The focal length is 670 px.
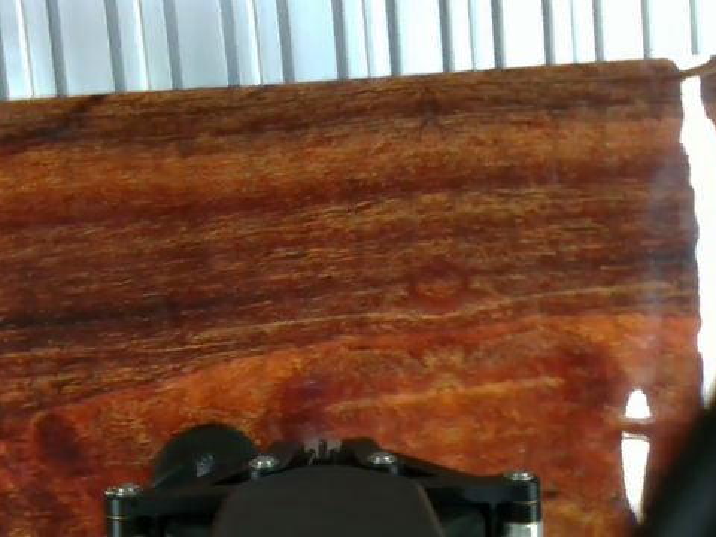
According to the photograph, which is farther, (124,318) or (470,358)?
(470,358)

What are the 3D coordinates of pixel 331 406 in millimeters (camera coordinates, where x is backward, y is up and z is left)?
(-513, -106, 20)

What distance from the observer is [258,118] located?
493 millimetres

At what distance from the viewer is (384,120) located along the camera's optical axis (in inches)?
20.02

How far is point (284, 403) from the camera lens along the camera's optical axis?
0.507m

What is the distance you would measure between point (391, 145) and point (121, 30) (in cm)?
21.0

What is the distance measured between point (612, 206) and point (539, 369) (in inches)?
5.52

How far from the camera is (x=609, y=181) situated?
0.540m

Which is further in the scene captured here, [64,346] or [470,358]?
[470,358]

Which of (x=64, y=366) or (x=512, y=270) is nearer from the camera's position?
(x=64, y=366)

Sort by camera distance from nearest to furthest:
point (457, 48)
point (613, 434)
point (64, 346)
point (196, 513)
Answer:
point (196, 513)
point (64, 346)
point (457, 48)
point (613, 434)

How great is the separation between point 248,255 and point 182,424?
5.31 inches

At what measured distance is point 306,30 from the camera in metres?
0.496

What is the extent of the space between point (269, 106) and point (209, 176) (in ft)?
0.222

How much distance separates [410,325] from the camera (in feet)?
1.707

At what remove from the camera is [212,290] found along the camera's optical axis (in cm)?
49.4

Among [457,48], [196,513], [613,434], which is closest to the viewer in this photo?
[196,513]

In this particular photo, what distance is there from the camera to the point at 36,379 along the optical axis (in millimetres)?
477

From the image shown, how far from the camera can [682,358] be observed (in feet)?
1.830

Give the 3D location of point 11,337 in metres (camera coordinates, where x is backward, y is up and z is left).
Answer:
(-0.473, -0.050, 0.248)

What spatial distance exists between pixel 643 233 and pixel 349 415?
0.273 m

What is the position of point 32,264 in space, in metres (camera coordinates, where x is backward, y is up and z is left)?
(-0.473, 0.003, 0.233)

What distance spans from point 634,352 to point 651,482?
0.354 feet
